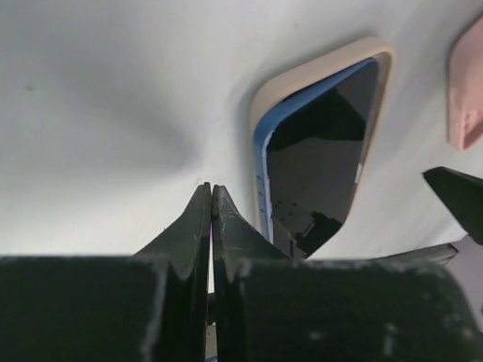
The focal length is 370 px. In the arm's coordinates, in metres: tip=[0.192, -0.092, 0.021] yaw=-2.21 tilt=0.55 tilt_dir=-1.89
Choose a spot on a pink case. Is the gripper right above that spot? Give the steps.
Pink case: at (476, 110)
Spot straight below the gripper: (193, 171)
Error right in the image ≈ 0.252 m
Error up in the image ≈ -0.057 m (measured in the arm's xy plane; from this camera angle, the point appears above the landing spot)
Image right, in the arm's axes = (cos(yaw), sin(yaw)) = (cos(-2.21), sin(-2.21)) = (-0.597, -0.803)
Image up, in the arm's axes = (-sin(yaw), cos(yaw)) = (0.803, -0.597)
Move = error right × image right + error up × image up = 0.252 × (-0.597, -0.803) + (-0.057) × (0.803, -0.597) = (-0.196, -0.168) m
Goal = tip + move = (0.192, -0.092) + (-0.196, -0.168) = (-0.004, -0.260) m
Distance to move = √((-0.196)² + (-0.168)²) = 0.258 m
Lined up (within 0.02 m)? 0.258 ≥ 0.02, so no
